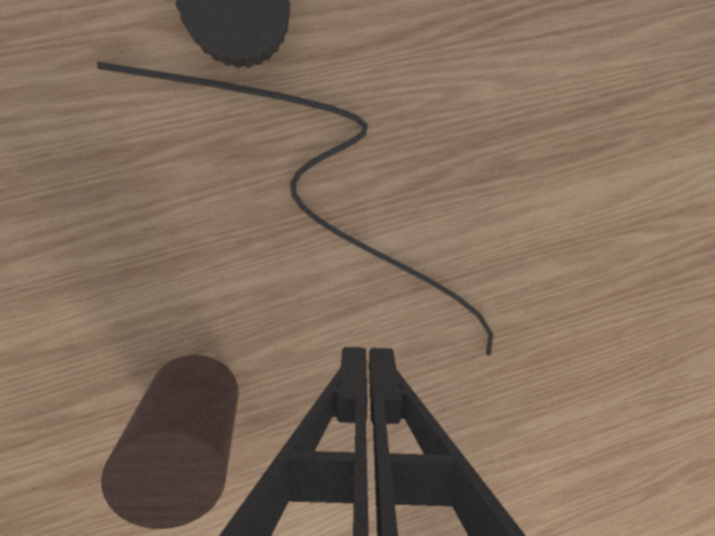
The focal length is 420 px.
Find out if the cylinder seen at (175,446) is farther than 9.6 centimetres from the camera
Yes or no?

yes

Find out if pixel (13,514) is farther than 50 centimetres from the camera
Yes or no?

no

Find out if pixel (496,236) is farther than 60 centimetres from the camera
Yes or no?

no

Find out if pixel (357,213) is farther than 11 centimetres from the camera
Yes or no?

yes

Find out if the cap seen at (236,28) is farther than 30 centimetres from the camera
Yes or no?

no

